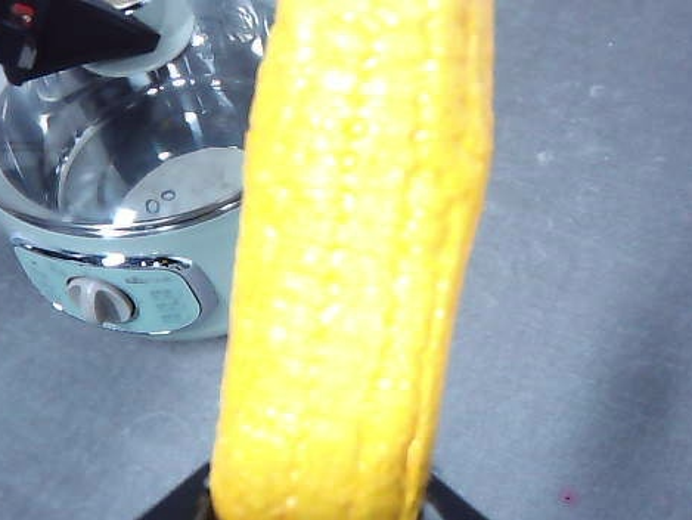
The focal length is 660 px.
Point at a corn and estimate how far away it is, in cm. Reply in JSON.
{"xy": [347, 310], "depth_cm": 9.6}
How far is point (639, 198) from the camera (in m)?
0.488
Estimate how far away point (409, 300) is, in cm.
9.6
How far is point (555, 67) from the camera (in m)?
0.555
